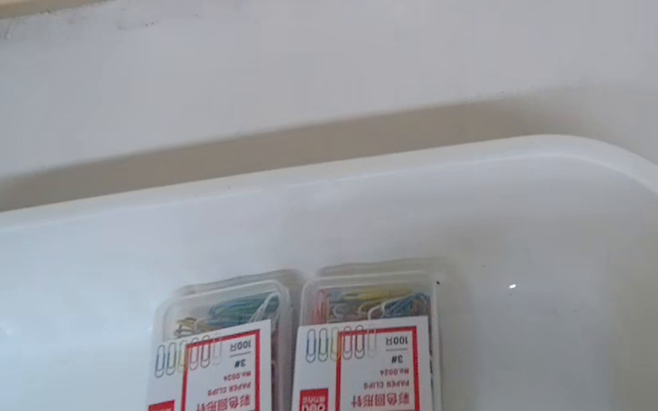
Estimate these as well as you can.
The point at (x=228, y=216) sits 20.7 cm from the camera.
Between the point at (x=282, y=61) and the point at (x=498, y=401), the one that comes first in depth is the point at (x=498, y=401).
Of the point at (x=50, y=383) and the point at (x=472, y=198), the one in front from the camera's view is the point at (x=472, y=198).
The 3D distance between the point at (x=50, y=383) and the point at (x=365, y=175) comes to 16.8 cm.
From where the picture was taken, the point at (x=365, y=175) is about 18.8 cm away.
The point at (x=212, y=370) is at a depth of 21.2 cm.
